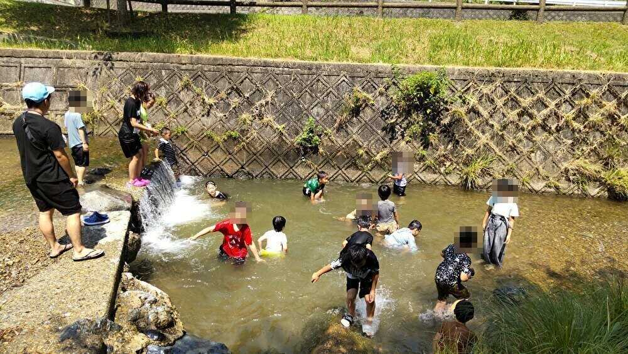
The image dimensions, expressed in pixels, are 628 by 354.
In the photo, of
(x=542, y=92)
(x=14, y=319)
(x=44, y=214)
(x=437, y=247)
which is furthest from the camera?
(x=542, y=92)

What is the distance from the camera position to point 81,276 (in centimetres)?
439

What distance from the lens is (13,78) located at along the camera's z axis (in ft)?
34.9

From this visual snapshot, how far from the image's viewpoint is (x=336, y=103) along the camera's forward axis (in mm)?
10602

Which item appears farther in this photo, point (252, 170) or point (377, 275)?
point (252, 170)

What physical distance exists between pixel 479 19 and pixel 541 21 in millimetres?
2320

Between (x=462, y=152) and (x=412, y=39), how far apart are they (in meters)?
5.10

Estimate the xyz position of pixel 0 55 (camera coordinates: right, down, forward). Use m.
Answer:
(-8.74, -3.38, 10.52)

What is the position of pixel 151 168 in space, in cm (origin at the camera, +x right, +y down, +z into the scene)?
(-367, -18, 852)

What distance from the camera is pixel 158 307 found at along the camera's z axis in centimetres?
455

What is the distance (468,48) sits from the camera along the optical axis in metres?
12.0

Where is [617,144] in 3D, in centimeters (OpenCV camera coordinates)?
(818, -86, 1017)

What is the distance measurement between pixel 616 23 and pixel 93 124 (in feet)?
63.6

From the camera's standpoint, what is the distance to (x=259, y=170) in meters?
10.8

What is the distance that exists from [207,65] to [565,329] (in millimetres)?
9926

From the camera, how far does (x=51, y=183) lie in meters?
4.28

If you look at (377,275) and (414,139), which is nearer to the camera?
(377,275)

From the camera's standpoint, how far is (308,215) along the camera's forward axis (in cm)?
868

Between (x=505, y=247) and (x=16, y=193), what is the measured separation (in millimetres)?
8663

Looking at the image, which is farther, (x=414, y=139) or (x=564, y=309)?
(x=414, y=139)

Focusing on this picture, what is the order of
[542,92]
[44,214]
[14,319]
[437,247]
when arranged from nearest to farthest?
[14,319]
[44,214]
[437,247]
[542,92]

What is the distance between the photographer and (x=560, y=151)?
1038cm

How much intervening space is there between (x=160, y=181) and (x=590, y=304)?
791cm
